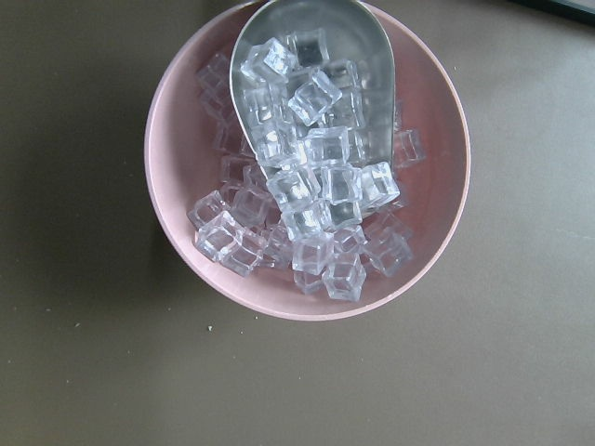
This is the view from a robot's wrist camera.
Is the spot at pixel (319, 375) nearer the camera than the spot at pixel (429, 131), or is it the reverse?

the spot at pixel (429, 131)

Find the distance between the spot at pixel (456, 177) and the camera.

28.1cm

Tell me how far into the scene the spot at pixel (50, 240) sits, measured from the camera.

32.1cm

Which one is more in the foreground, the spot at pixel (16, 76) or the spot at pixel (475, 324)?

the spot at pixel (16, 76)

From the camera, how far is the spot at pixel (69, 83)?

32.3cm

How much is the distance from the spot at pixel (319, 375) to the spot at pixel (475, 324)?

14.5cm

